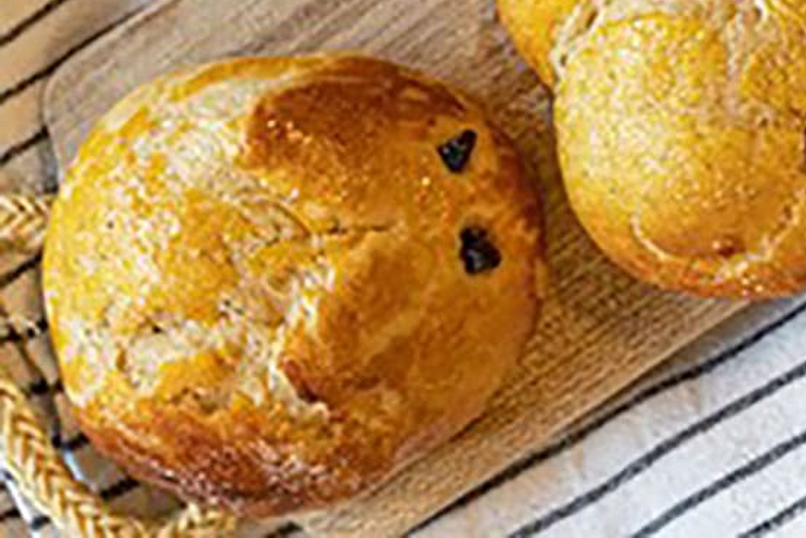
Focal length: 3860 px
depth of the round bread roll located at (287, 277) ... 837 millimeters.
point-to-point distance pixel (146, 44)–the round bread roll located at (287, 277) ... 81 millimeters.
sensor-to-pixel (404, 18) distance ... 891 millimeters.
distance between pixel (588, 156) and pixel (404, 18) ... 74 millimeters.
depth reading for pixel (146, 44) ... 888 millimeters.
